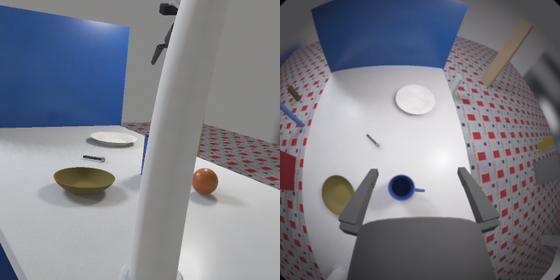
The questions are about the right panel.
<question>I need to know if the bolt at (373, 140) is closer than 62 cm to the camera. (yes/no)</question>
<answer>Yes.</answer>
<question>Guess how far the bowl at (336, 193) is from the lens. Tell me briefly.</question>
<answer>It's roughly 33.7 cm from the lens.</answer>
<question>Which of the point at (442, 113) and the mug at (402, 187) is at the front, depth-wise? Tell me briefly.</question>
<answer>The mug at (402, 187).</answer>
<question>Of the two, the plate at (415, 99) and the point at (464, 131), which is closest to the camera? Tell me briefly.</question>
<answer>The plate at (415, 99) sits closer.</answer>
